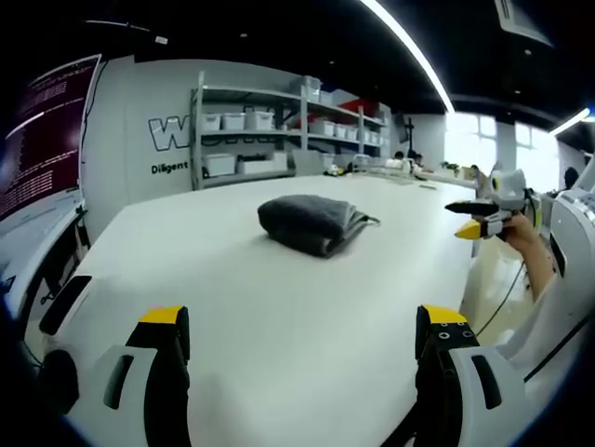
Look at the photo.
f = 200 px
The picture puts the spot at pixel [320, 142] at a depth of 3.8 metres.
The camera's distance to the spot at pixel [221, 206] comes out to 0.6 metres.
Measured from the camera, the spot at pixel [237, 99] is 2.3 metres away.
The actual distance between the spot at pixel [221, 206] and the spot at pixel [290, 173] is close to 2.2 metres.
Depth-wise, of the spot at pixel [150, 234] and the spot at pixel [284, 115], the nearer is the spot at pixel [150, 234].
